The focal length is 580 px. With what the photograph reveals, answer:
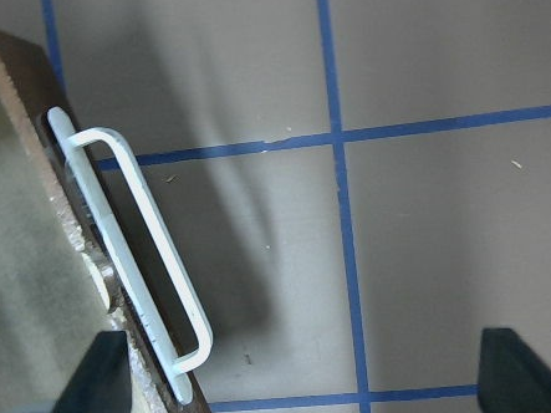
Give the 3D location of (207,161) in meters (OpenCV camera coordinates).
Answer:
(-0.059, -0.039, 0.505)

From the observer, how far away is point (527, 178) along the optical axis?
1.611 ft

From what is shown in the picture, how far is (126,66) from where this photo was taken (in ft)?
1.63

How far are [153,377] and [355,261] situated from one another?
219 millimetres

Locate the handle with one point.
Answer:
(136, 259)

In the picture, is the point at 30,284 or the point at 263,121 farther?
the point at 263,121

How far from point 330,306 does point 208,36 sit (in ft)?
0.84

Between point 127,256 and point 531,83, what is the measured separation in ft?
1.15

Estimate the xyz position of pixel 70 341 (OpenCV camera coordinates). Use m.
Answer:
(-0.162, 0.107, 0.458)

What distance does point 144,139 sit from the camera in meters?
0.51

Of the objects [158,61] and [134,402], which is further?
[158,61]

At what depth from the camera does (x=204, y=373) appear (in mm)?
532

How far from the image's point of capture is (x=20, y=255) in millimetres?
453

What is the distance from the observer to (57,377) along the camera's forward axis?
45.9cm

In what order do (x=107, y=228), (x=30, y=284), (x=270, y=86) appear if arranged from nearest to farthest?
1. (x=107, y=228)
2. (x=30, y=284)
3. (x=270, y=86)

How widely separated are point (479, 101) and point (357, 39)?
113 mm

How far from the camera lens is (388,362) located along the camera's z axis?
0.52 metres

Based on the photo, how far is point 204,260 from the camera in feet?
1.70
